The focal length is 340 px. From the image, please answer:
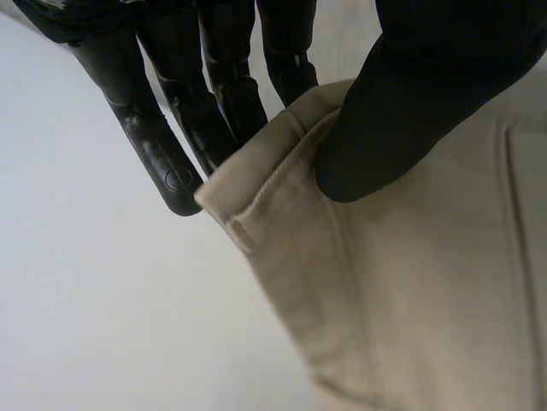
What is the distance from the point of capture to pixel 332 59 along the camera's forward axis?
566 mm
